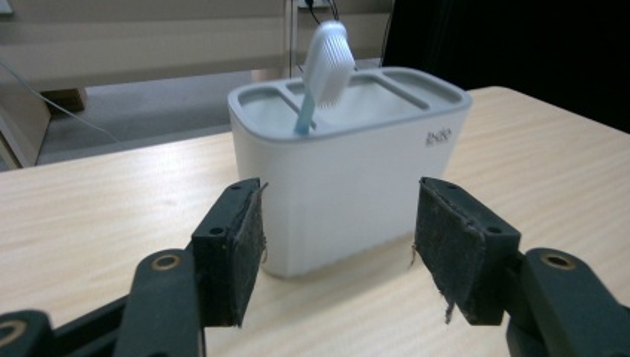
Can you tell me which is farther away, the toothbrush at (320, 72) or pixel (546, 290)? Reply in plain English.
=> Of the toothbrush at (320, 72) and pixel (546, 290), the one sitting further away is the toothbrush at (320, 72).
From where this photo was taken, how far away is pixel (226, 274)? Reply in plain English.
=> Pixel (226, 274) is at a depth of 72 millimetres.
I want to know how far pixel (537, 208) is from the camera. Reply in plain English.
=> Relative to the camera, pixel (537, 208) sits at a depth of 302 millimetres.
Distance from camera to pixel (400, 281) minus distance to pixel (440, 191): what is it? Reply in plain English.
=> Compared with pixel (440, 191), pixel (400, 281) is farther from the lens by 133 millimetres.
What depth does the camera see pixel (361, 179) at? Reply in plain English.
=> The depth at pixel (361, 179) is 190 millimetres.
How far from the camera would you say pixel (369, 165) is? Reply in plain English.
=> By my estimate, pixel (369, 165) is 185 millimetres from the camera.
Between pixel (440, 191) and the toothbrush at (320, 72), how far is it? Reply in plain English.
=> Straight-line distance, the toothbrush at (320, 72) to pixel (440, 191): 58 millimetres.
